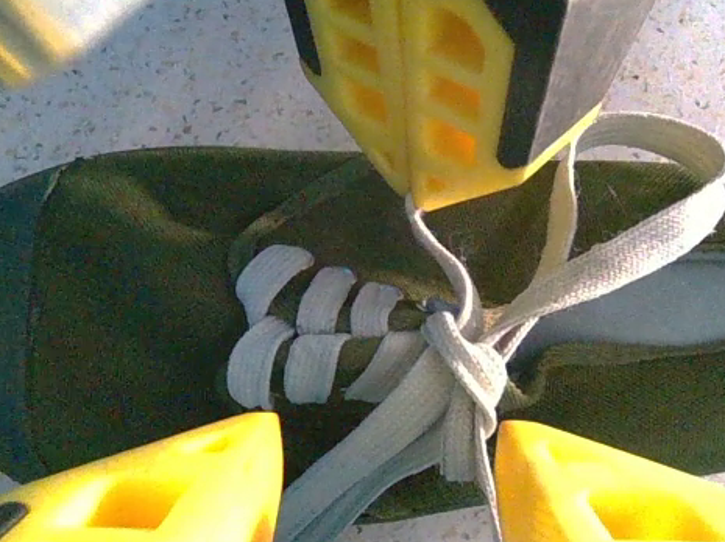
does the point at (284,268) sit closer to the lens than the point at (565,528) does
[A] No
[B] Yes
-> A
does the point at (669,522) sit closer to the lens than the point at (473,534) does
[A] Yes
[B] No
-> A
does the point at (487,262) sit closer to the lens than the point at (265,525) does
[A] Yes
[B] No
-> B
